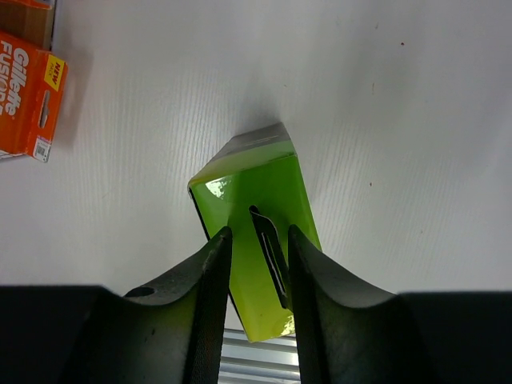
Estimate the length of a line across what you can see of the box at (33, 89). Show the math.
True span: about 10.0 cm
Opposite edges: (33, 45), (33, 156)
Span in the image = 156 - 45 = 111 px
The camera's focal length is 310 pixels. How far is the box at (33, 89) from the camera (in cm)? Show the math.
Depth = focal length * true span / span in the image = 310 * 10.0 / 111 = 27.9 cm
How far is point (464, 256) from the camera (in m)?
0.35
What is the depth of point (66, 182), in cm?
33.9
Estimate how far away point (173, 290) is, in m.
0.07
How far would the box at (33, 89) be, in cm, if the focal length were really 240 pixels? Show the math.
Depth = focal length * true span / span in the image = 240 * 10.0 / 111 = 21.6 cm
